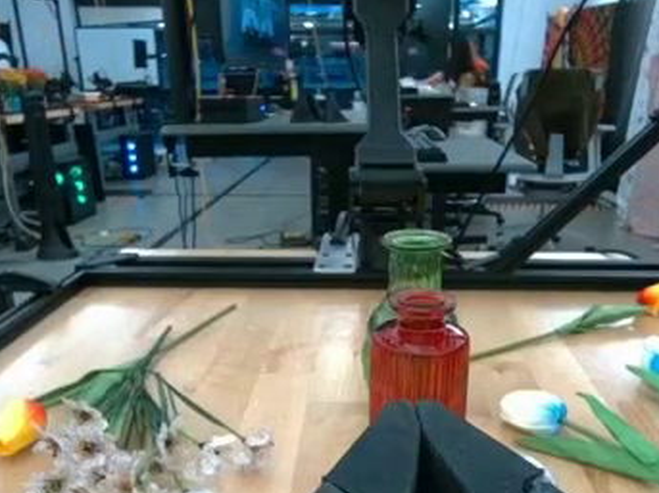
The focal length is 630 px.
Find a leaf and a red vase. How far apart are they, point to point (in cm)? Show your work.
Leaf: at (627, 434), depth ≈ 41.2 cm
Red vase: at (421, 346), depth ≈ 31.6 cm
Gap across the image ≈ 15.9 cm
Depth gap = 41.2 - 31.6 = 9.6 cm
Straight-line distance = √(gap across the image² + depth gap²) = √(15.9² + 9.6²) = 18.6 cm
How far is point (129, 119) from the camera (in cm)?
595.9
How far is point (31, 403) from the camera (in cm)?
43.6
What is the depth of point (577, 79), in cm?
399.4
